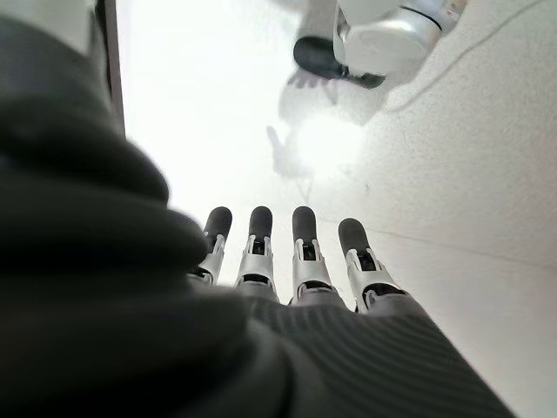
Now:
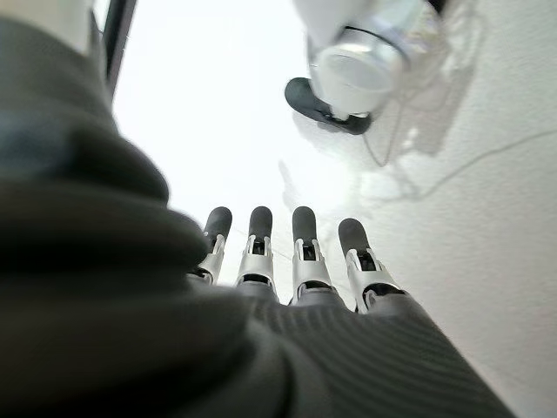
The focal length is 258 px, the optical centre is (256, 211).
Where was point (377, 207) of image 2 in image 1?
[403, 154]
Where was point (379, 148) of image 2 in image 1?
[394, 95]
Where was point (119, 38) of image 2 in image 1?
[110, 51]
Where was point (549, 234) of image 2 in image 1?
out of view
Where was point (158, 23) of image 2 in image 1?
[145, 25]
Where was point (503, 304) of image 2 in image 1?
[537, 214]
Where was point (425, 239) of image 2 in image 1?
[455, 173]
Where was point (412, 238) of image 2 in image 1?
[443, 174]
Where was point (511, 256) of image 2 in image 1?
[538, 168]
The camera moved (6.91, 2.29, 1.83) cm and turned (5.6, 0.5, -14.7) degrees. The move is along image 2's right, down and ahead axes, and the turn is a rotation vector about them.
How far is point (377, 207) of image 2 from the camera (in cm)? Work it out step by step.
In image 1: (403, 154)
Lens distortion: small
Corrected for the turn = (403, 154) rotated by (-5.6, -0.5, 14.7) degrees = (405, 218)
Disparity in x = 405 − 377 = 28 px
Pixels from centre = 405 − 256 = 149 px
Depth = (focal length × move right − pixels from centre × move ahead) / disparity = (258 × 6.91 − 149 × 1.83) / 28 = (1782.78 − 272.67) / 28 = 1510.11 / 28 = 53.9 cm
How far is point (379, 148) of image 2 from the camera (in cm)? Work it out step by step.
In image 1: (394, 95)
Lens distortion: small
Corrected for the turn = (394, 95) rotated by (-5.6, -0.5, 14.7) degrees = (408, 161)
Disparity in x = 408 − 379 = 29 px
Pixels from centre = 408 − 256 = 152 px
Depth = (focal length × move right − pixels from centre × move ahead) / disparity = (258 × 6.91 − 152 × 1.83) / 29 = (1782.78 − 278.16) / 29 = 1504.62 / 29 = 51.9 cm
